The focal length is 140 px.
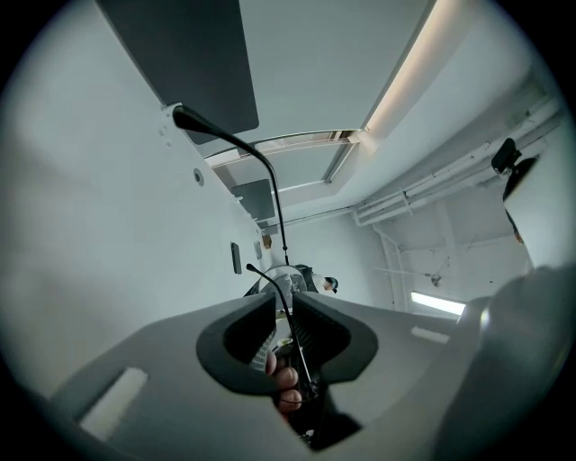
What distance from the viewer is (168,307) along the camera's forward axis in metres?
0.18

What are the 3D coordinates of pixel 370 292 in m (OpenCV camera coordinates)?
(1.977, 1.479, 2.656)

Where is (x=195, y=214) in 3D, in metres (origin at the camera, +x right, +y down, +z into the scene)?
(-0.262, -0.040, 0.354)

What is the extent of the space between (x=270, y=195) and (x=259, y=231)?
34.81 inches

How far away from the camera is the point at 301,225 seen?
2.83 meters

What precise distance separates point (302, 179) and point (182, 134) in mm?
1201

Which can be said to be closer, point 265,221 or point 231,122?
point 231,122

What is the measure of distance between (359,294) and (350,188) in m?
2.48

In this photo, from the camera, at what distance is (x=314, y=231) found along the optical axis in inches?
111.04

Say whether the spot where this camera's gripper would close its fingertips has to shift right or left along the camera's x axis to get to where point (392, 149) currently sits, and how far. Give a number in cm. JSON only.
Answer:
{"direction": "right", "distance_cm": 78.8}

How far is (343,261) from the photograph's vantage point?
108.16 inches

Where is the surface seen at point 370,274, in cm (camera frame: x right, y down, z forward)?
(196.6, 105.4, 272.3)

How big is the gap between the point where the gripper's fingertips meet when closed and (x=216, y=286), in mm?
367

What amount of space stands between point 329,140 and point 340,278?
2.66 m

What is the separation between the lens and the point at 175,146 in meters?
0.28

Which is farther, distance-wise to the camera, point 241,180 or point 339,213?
point 339,213

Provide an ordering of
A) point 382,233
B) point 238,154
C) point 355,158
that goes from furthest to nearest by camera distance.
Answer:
point 382,233, point 355,158, point 238,154

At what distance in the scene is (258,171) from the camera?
3.314 ft

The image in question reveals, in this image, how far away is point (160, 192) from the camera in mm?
220

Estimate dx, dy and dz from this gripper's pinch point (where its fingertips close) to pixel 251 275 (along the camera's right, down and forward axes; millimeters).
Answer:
(-219, 248, 705)

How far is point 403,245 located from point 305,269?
2558 millimetres

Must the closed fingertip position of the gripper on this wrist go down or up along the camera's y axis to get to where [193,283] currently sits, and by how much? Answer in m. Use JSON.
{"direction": "down", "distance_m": 0.079}

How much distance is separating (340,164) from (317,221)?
1.75 meters

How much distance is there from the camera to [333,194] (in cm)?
152.4

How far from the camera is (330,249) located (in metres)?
2.77

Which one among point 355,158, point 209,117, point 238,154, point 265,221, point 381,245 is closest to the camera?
point 209,117

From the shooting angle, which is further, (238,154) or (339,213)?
(339,213)
